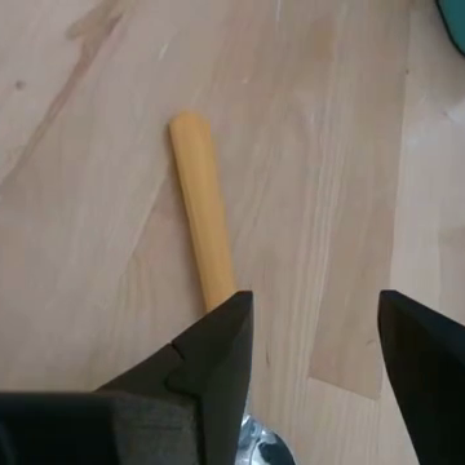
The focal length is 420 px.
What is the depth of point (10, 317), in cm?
12.9
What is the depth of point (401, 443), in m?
0.209
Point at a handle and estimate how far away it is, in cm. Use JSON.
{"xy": [193, 146], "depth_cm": 18.1}
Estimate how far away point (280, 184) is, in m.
0.215
